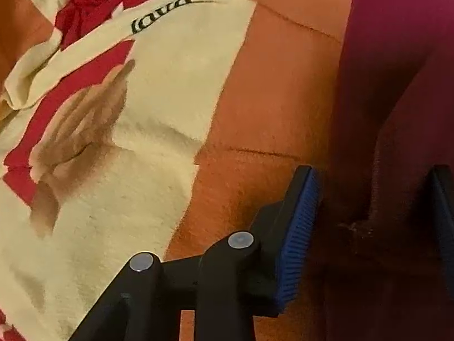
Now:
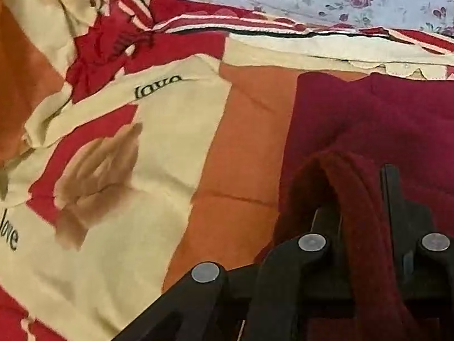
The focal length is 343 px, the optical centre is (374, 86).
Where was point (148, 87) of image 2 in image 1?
[148, 16]
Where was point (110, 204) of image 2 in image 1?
[86, 171]
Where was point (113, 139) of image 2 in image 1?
[101, 86]
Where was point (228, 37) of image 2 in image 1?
out of view
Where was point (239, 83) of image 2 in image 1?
[266, 1]
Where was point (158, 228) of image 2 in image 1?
[148, 204]
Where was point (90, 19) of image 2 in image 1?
out of view
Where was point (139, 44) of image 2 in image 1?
out of view
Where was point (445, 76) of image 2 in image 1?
out of view
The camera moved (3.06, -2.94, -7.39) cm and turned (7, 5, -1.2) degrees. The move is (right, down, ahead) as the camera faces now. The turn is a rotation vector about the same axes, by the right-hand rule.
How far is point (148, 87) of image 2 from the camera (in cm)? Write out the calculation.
Match in image 1: (148, 16)
Lens distortion: too large to triangulate
Depth by eye ≈ 26.6 cm
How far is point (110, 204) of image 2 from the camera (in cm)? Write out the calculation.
Match in image 1: (86, 171)
Lens distortion: too large to triangulate
Depth by eye ≈ 17.7 cm
